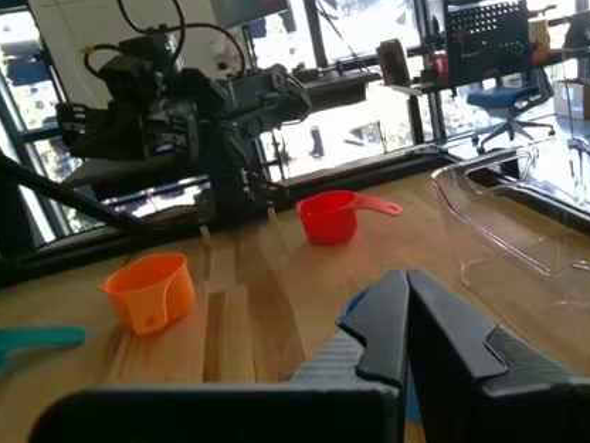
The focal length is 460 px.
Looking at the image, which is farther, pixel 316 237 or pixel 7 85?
pixel 7 85

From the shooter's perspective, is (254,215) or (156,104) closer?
(156,104)

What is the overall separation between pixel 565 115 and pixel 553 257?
358.7 cm

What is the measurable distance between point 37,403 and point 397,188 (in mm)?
538

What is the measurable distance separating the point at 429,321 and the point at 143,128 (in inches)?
21.48

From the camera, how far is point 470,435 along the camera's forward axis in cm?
6.0

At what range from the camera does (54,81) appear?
129.86 inches

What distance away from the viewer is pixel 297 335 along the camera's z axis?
433mm

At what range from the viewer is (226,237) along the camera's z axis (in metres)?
0.723

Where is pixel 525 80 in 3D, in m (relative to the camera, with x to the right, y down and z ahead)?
(1.764, -1.085, 3.274)

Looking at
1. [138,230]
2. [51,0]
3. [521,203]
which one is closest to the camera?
[521,203]

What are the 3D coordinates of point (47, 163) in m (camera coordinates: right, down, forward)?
(-1.753, -0.417, 3.581)

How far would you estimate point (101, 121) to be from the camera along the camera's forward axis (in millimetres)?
575

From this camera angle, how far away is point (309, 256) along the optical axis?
0.587 meters

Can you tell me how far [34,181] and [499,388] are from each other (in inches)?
30.24

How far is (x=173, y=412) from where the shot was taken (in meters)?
0.036

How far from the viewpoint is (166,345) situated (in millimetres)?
478

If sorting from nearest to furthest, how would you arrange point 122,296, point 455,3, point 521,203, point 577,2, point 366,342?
point 366,342 < point 122,296 < point 521,203 < point 455,3 < point 577,2

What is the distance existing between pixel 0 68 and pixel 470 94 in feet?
10.802

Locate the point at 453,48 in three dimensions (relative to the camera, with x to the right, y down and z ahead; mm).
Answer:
(799, -874, 2211)

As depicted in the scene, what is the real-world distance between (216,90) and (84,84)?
287.8cm

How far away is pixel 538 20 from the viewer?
2.352 metres
